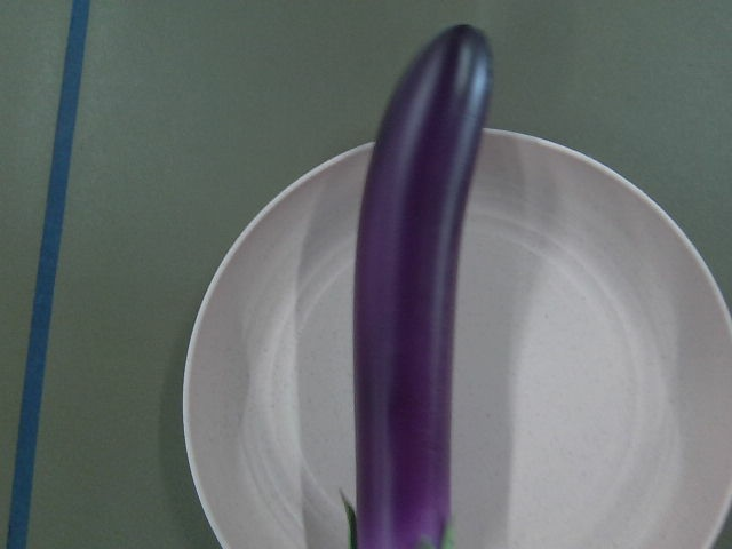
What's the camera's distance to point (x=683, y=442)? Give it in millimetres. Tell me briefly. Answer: Approximately 222 mm.
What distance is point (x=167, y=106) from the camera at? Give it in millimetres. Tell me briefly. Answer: Around 271 mm.
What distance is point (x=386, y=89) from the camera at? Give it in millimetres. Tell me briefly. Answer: Approximately 264 mm.
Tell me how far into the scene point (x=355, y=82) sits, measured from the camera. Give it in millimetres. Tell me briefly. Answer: It's about 265 mm away.
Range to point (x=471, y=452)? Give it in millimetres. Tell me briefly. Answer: That's 235 mm.
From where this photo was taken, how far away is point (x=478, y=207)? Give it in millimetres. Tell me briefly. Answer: It's roughly 244 mm from the lens.
